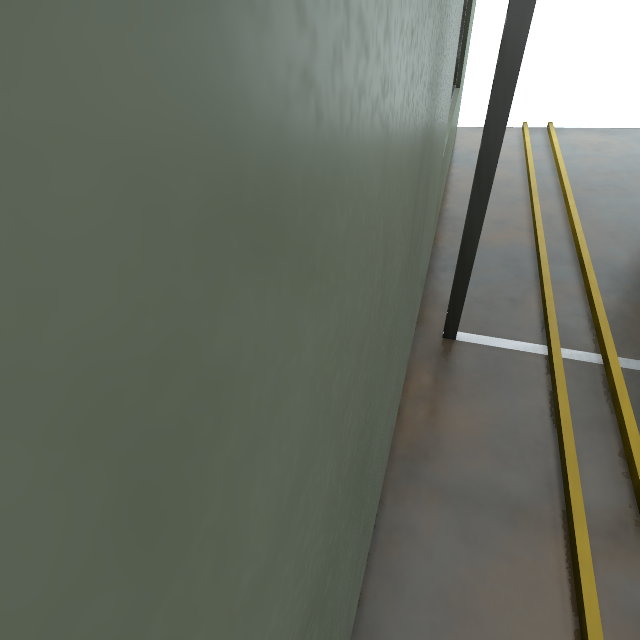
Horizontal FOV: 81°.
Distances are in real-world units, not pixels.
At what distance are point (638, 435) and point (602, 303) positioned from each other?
1.17 metres

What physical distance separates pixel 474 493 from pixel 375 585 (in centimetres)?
73.8

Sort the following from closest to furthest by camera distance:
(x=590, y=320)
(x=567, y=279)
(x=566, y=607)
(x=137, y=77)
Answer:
(x=137, y=77)
(x=566, y=607)
(x=590, y=320)
(x=567, y=279)

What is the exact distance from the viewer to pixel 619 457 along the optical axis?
2.18 meters

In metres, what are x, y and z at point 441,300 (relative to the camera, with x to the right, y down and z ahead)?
(1.066, -0.171, 3.258)

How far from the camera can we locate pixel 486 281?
3.38 metres

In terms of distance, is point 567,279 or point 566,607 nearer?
point 566,607

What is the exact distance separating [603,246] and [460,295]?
6.744 feet

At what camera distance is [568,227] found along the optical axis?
151.44 inches

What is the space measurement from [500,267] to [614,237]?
4.098 feet

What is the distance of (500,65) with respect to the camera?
1.67 m

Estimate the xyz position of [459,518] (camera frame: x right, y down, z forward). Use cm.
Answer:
(76.3, 108.6, 203.2)

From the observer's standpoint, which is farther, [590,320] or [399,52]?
[590,320]

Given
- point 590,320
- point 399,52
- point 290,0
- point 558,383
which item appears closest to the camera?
point 290,0

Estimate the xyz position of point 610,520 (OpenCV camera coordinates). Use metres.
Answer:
(1.530, 1.056, 1.957)

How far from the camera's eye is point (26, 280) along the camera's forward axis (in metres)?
0.12

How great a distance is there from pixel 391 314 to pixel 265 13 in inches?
39.85

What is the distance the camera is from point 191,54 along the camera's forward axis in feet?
0.58

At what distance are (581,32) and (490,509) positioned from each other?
6.19 m

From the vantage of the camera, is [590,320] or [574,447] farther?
[590,320]

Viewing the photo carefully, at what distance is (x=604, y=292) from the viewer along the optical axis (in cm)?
313.8

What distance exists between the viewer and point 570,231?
3.79 metres

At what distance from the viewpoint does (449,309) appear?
2732 mm
